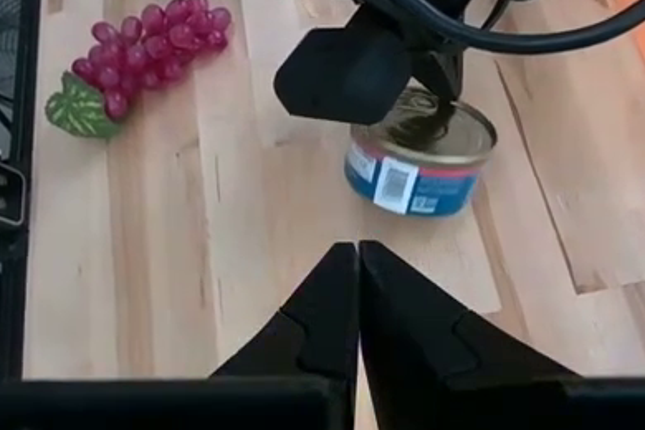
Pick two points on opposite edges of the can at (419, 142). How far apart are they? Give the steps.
Actual span ≈ 7.2 cm
Edge pixels: (388, 209), (439, 103)
Span in pixels = √((439 - 388)² + (209 - 103)²) = 118 px
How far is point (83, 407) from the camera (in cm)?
3.4
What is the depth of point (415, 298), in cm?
8.0
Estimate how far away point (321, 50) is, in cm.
25.2
